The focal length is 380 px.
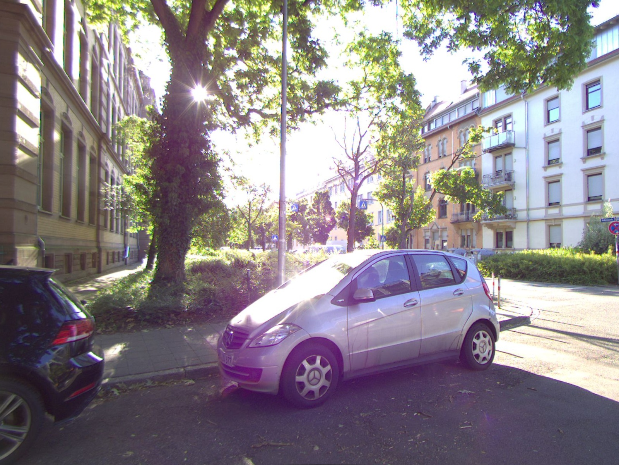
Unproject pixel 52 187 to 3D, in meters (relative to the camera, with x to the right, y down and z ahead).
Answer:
(-8.13, -1.37, 12.44)

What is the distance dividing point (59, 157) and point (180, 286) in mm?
8665

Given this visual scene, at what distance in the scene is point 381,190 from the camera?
31.9 meters

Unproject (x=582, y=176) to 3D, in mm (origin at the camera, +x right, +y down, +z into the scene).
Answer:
(20503, -4057, 27754)

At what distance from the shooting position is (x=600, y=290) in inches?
504

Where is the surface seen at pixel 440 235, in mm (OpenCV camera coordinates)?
(15212, 374, 43403)

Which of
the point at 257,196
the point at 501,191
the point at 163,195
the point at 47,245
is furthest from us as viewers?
the point at 257,196

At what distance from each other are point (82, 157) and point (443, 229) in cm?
3654

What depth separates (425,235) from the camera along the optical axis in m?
48.9

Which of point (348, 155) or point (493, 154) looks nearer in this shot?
point (348, 155)

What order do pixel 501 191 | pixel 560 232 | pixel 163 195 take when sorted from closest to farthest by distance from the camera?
1. pixel 163 195
2. pixel 560 232
3. pixel 501 191

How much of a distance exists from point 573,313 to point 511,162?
28.8m

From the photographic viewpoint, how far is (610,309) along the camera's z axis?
9210 mm

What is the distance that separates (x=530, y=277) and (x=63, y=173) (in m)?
21.5

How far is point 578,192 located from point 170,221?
30189 millimetres

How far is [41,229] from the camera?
1139 cm

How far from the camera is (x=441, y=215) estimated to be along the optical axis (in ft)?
141

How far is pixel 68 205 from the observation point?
564 inches

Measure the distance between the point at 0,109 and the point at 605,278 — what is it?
22.9 meters

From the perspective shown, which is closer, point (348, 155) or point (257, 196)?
point (348, 155)

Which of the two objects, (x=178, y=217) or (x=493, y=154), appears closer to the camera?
(x=178, y=217)

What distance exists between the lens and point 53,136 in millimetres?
12496

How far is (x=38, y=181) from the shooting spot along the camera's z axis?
39.3ft
